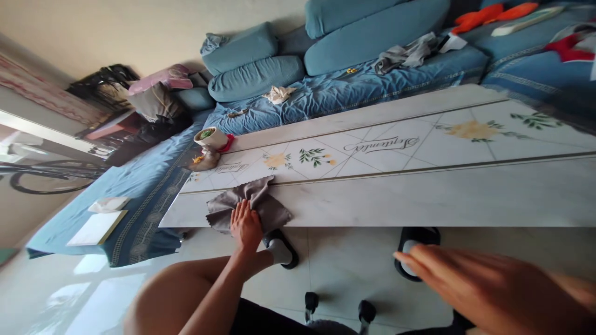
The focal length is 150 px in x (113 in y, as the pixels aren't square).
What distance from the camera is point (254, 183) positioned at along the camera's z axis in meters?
0.529

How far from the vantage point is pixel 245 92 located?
4.177 ft

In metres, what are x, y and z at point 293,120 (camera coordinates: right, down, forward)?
(0.015, -0.419, 0.984)

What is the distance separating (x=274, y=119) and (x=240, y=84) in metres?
0.643

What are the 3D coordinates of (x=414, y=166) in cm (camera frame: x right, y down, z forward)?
(33.6, -0.1, 39.6)

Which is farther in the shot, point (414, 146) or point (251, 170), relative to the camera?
point (251, 170)

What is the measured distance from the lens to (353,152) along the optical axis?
48.3 centimetres

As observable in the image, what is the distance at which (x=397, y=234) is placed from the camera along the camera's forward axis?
24.91 inches

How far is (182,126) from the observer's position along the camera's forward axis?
1.420 metres

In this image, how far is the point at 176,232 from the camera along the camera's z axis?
2.906 feet

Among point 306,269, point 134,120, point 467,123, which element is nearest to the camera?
point 467,123

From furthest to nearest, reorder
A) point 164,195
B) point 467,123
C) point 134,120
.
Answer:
point 134,120, point 164,195, point 467,123

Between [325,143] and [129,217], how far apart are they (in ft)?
3.604

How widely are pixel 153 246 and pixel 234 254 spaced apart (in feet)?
2.622

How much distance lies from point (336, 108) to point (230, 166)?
2.573ft

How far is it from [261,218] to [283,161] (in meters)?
0.271

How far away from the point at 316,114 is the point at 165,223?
1.058 meters

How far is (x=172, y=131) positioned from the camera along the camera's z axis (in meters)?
1.324

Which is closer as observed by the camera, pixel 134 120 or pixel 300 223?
pixel 300 223

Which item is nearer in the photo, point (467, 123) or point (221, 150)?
point (467, 123)

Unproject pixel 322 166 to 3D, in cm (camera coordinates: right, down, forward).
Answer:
(10.5, 0.1, 48.5)

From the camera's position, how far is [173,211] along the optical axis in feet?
1.960

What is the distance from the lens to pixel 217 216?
46.7 cm
